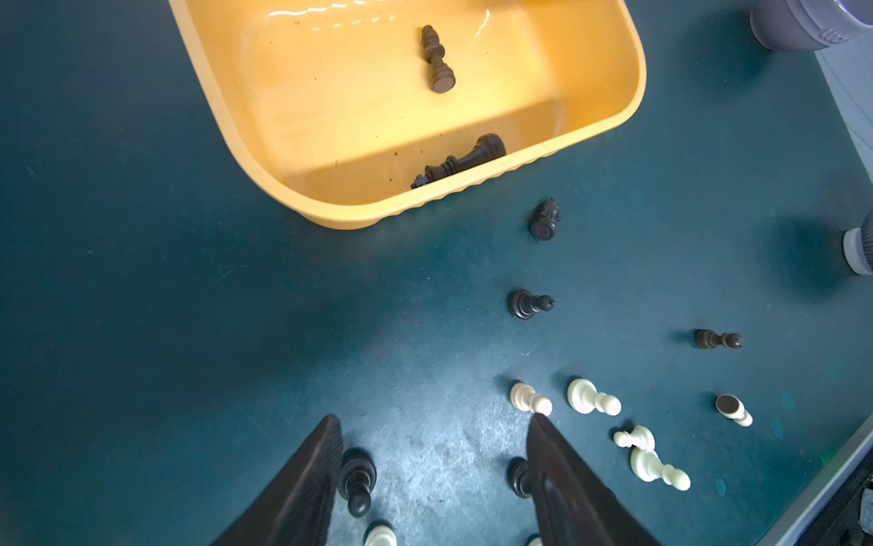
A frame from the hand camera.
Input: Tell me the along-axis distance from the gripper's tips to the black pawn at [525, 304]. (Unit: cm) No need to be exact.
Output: approx. 11 cm
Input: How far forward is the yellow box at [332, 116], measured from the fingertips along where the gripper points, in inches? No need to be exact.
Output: approx. 6 in
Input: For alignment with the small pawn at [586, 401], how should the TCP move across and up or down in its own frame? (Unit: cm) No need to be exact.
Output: 10 cm right / 8 cm down
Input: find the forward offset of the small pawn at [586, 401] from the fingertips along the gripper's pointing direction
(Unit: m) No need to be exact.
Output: approx. 0.08 m
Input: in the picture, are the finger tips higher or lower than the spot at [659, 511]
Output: higher
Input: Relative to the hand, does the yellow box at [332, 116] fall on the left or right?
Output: left
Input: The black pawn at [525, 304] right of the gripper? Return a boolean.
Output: true
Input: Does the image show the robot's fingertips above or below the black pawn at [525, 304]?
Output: below
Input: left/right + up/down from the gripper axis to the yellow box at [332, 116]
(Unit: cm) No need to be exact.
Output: 6 cm left / 8 cm up
